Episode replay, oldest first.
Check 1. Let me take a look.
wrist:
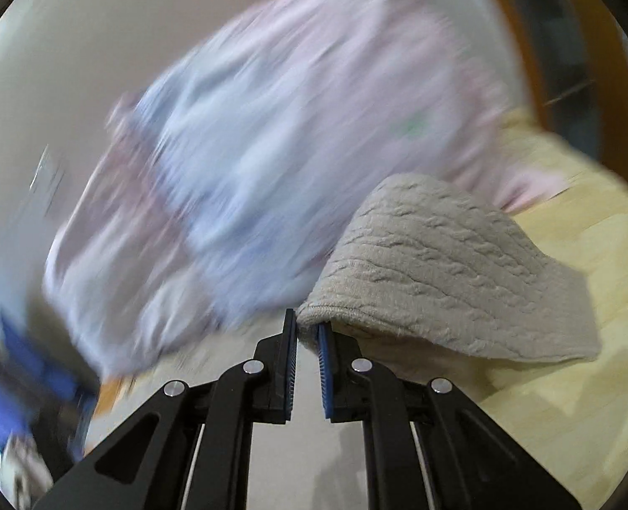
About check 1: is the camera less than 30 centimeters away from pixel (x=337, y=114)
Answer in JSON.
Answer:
{"estimate": true}
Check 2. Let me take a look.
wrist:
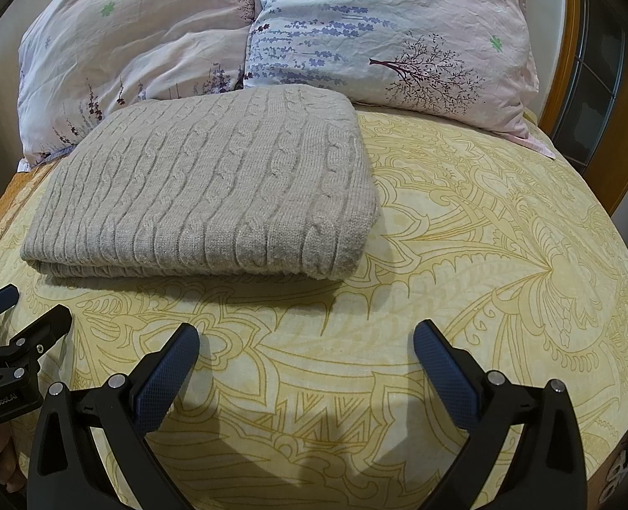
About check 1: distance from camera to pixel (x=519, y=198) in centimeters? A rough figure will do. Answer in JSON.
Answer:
{"estimate_cm": 22}
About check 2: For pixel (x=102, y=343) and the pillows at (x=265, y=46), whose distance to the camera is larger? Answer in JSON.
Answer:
{"estimate": "pillows at (x=265, y=46)"}
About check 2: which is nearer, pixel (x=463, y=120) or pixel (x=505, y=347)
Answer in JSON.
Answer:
{"estimate": "pixel (x=505, y=347)"}
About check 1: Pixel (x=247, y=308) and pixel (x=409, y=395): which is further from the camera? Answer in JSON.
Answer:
{"estimate": "pixel (x=247, y=308)"}
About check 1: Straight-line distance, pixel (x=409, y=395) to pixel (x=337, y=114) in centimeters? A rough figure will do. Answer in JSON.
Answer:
{"estimate_cm": 22}
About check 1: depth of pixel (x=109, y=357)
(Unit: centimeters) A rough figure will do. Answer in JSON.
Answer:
{"estimate_cm": 43}
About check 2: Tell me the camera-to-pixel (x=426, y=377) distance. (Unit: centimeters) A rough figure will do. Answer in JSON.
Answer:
{"estimate_cm": 10}
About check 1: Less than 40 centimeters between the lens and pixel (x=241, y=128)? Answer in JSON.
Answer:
{"estimate": true}
